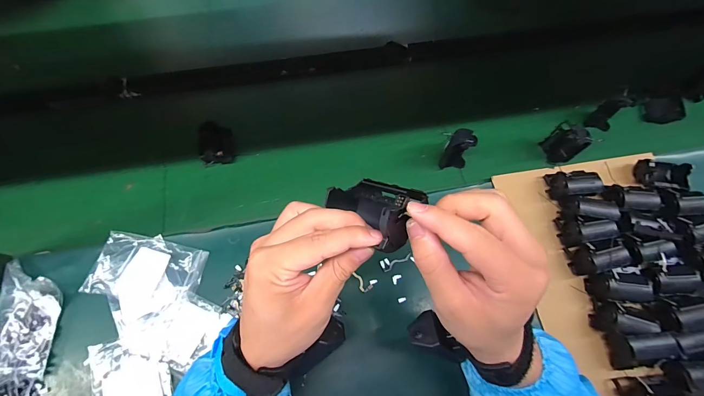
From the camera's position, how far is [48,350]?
43.2 centimetres

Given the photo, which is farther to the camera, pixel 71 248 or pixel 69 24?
pixel 69 24

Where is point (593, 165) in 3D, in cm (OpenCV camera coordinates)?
(40.8, -5.5, 54.1)

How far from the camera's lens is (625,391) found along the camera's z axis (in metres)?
0.405

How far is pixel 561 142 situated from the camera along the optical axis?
22.34 inches

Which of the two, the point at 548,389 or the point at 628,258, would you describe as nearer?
the point at 548,389

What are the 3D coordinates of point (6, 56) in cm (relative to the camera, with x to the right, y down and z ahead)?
(-67.2, -27.5, 62.3)

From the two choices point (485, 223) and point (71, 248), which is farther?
point (71, 248)

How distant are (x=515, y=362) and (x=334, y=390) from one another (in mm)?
277

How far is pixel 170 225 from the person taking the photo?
50.9 cm

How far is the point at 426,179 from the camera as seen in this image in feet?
1.841

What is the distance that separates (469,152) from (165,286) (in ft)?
1.752

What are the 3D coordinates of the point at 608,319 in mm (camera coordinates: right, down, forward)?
(345, 164, 432)

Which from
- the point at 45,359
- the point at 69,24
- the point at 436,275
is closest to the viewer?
the point at 436,275

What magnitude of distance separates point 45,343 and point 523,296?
585mm

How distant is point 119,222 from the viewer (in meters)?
0.512

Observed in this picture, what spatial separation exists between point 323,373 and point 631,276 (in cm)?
44.7

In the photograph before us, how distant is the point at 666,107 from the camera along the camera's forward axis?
604 millimetres

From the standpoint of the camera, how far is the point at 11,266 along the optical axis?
448 mm

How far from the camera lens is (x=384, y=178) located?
563 millimetres

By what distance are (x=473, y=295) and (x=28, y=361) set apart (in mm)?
561

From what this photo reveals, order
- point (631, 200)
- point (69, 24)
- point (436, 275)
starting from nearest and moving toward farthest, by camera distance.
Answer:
point (436, 275), point (631, 200), point (69, 24)

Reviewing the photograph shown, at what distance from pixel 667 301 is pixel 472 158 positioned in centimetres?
33.0
